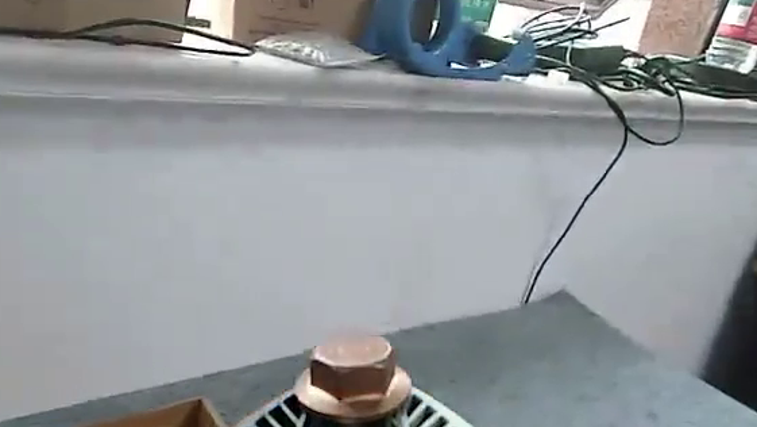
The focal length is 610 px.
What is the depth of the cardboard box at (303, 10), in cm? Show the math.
Real span ≈ 12.3 cm
Endpoints: (211, 10), (369, 10)
Apparent span = 369 - 211 = 158 px
Distance = focal length · real span / apparent span = 610 · 12.3 / 158 = 47.5 cm
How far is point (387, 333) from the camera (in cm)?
65.6
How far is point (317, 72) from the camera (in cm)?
44.5
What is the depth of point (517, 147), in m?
0.639
